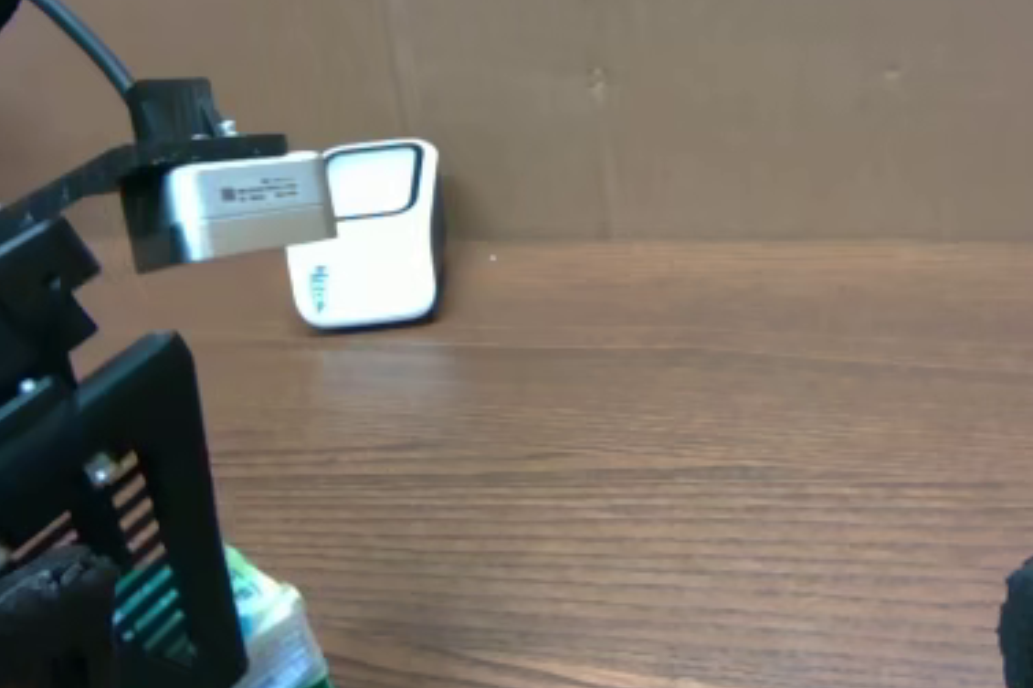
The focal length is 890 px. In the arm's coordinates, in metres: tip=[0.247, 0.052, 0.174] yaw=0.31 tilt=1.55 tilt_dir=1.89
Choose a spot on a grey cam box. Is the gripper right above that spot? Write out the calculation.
Grey cam box: at (258, 206)
Where the gripper would land: below the picture
Gap right in the picture: about -0.074 m
Gap up in the picture: about 0.117 m
Picture right, in the arm's axes = (cos(yaw), sin(yaw)) = (cos(0.31), sin(0.31)) = (0.952, 0.305)
Picture up, in the arm's axes = (-sin(yaw), cos(yaw)) = (-0.305, 0.952)
Move = gap right * picture right + gap up * picture up = -0.074 * (0.952, 0.305) + 0.117 * (-0.305, 0.952) = (-0.106, 0.089) m
Goal = tip + move = (0.247, 0.052) + (-0.106, 0.089) = (0.141, 0.141) m
Length of the move = sqrt((-0.106)^2 + 0.089^2) = 0.138 m
Lined up (within 0.02 m)? 0.138 >= 0.02, so no
